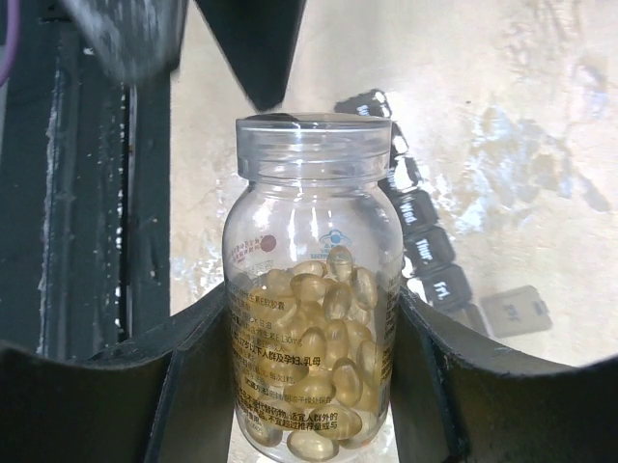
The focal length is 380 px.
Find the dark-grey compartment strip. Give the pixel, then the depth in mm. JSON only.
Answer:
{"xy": [425, 242], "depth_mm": 263}

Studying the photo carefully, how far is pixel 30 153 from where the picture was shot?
324 mm

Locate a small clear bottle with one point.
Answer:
(314, 289)

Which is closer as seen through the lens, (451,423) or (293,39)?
(451,423)

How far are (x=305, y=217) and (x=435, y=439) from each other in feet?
0.182

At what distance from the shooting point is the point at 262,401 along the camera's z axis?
0.102m

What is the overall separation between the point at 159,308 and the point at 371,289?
0.819 feet

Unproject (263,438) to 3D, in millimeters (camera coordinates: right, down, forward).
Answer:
(-15, 57, 107)

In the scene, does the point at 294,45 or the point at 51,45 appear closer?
the point at 294,45

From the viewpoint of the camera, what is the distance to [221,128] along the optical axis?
0.319 meters

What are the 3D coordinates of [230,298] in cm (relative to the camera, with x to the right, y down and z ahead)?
(-2.4, 1.7, 10.6)

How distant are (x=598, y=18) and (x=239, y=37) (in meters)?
0.312

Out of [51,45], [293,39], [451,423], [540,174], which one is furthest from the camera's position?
[51,45]

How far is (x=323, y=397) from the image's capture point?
0.320 ft

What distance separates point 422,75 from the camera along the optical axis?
0.309 metres

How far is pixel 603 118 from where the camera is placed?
0.289m

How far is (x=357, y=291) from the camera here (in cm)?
9.5

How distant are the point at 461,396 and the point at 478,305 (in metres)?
0.231

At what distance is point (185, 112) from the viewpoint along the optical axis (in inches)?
12.79
